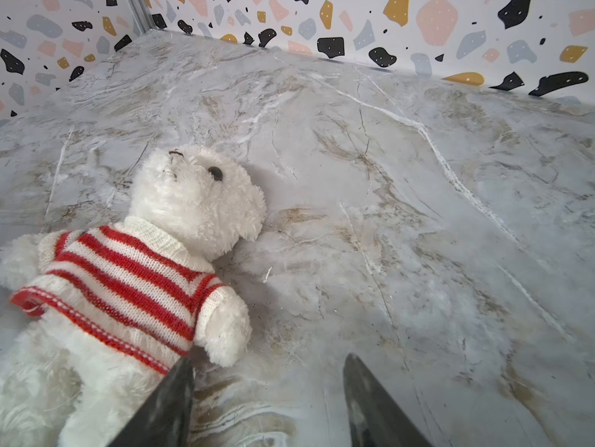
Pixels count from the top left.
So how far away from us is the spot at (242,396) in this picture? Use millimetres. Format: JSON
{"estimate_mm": 210}

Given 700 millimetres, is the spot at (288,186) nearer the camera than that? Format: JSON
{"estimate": true}

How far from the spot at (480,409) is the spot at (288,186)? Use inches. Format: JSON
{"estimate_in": 10.1}

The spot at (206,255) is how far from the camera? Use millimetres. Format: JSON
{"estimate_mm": 228}

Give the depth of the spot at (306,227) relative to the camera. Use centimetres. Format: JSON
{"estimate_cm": 29.5}

